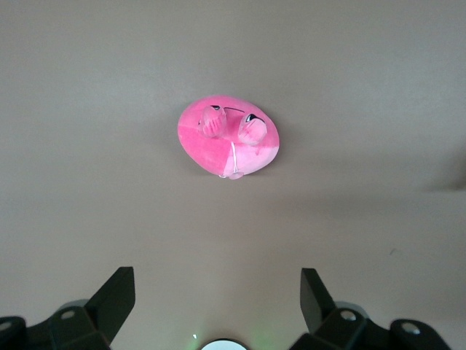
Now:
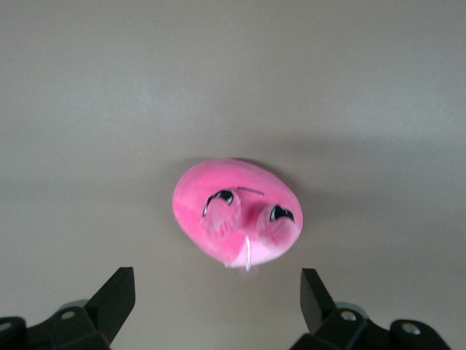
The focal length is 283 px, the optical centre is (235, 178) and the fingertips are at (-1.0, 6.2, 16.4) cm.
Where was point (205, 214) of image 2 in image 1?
[200, 122]
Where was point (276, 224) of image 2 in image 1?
[250, 123]
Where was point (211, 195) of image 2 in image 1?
[204, 109]
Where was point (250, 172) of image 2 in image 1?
[235, 98]
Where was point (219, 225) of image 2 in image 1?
[208, 122]
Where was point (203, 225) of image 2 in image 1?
[198, 131]
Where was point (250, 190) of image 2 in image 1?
[233, 109]
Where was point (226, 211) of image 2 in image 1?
[214, 113]
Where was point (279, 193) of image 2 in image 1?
[257, 112]
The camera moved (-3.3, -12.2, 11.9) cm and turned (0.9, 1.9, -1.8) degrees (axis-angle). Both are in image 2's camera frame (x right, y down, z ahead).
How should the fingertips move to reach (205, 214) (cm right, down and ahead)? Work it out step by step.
Match in image 1: (200, 122)
Lens distortion: small
With the camera's turn undone = (200, 122) rotated by (-0.9, -1.9, 1.8) degrees = (192, 125)
Disparity in y = 125 - 214 = -89 px
Pixels from centre = 125 - 178 = -53 px
Depth = (focal length × move down - pixels from centre × move ahead) / disparity = (283 × (-12.2) - (-53) × 11.9) / (-89) = (-3452.6 - (-630.7)) / (-89) = -2821.9 / (-89) = 31.7 cm
Right of the camera = (x - centre x) × depth / focal length = (205 - 235) × 31.7 / 283 = -3.4 cm
Down from the camera = (y - centre y) × depth / focal length = (214 - 178) × 31.7 / 283 = 4.0 cm
From the fingertips = (right, down, depth) - fingertips = (-3.4, 4.0, 31.7) - (-1.0, 6.2, 16.4) = (-2.4, -2.2, 15.3) cm
If I closed now, would that point be between the fingertips? no
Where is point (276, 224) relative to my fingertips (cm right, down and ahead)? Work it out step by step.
Match in image 1: (250, 123)
Lens distortion: small
With the camera's turn undone = (250, 123) rotated by (-0.9, -1.9, 1.8) degrees = (242, 128)
Disparity in y = 128 - 224 = -96 px
Pixels from centre = 128 - 178 = -50 px
Depth = (focal length × move down - pixels from centre × move ahead) / disparity = (283 × (-12.2) - (-50) × 11.9) / (-96) = (-3452.6 - (-595)) / (-96) = -2857.6 / (-96) = 29.8 cm
Right of the camera = (x - centre x) × depth / focal length = (276 - 235) × 29.8 / 283 = 4.3 cm
Down from the camera = (y - centre y) × depth / focal length = (224 - 178) × 29.8 / 283 = 4.8 cm
From the fingertips = (right, down, depth) - fingertips = (4.3, 4.8, 29.8) - (-1.0, 6.2, 16.4) = (5.3, -1.4, 13.4) cm
If I closed now, would that point be between the fingertips? no
